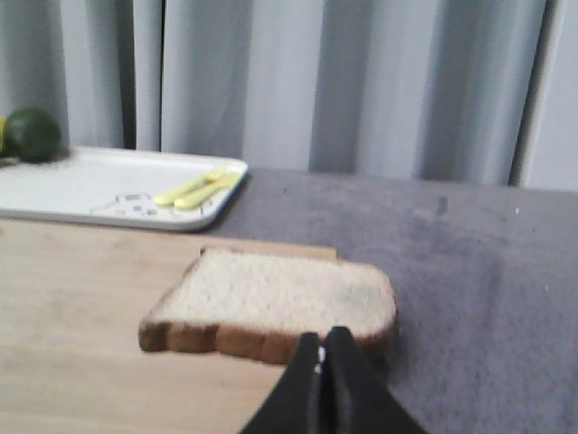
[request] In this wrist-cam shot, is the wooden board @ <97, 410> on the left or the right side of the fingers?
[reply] Going by the photo, left.
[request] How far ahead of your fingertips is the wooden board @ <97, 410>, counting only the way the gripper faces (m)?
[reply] It's 0.09 m.
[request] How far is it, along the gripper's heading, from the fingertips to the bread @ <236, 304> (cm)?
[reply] The bread @ <236, 304>: 16 cm.
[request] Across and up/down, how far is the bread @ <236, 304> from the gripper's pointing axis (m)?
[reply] Shift 0.05 m to the left and 0.07 m down.
